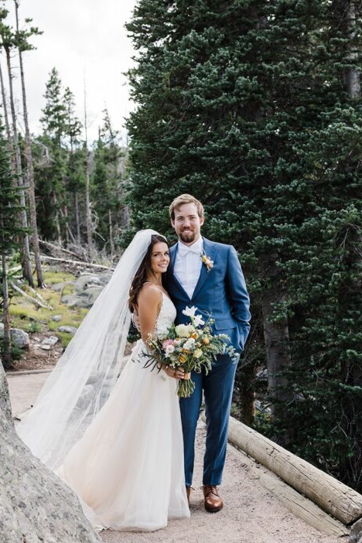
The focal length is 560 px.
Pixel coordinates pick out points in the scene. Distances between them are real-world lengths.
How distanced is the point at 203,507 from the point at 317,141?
5.89 meters

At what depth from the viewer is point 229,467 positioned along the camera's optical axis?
238 inches

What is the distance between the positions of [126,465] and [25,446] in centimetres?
136

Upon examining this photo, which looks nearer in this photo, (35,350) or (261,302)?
(261,302)

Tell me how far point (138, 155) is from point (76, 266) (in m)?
15.9

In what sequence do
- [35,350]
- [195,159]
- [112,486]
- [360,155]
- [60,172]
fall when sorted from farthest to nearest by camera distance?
[60,172] → [35,350] → [195,159] → [360,155] → [112,486]

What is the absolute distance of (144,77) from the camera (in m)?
10.3

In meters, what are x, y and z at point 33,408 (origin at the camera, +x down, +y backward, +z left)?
(1.31, -5.26, 1.41)

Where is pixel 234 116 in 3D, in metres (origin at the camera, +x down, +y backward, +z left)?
(-2.60, -9.76, -0.90)

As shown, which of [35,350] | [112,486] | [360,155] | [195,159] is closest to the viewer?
[112,486]

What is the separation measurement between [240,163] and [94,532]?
7.28m

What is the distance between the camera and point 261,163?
965cm

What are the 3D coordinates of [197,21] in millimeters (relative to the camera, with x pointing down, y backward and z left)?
(-4103, -9661, -269)

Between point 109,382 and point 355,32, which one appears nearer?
point 109,382

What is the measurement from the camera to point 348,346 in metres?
7.95

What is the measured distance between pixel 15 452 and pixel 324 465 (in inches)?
266

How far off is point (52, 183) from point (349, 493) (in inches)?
1168

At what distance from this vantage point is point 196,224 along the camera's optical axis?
4593mm

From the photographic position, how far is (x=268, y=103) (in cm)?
963

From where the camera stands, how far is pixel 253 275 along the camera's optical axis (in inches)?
359

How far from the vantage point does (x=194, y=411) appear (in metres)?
4.53

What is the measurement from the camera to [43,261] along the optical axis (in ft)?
87.2

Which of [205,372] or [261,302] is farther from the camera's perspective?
[261,302]
